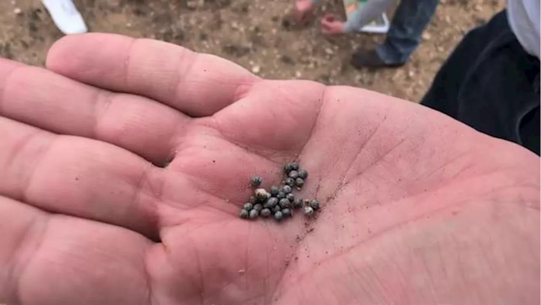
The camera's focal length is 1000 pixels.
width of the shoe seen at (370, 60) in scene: 0.09 m
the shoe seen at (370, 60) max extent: 0.26 m
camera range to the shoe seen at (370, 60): 4.82 m
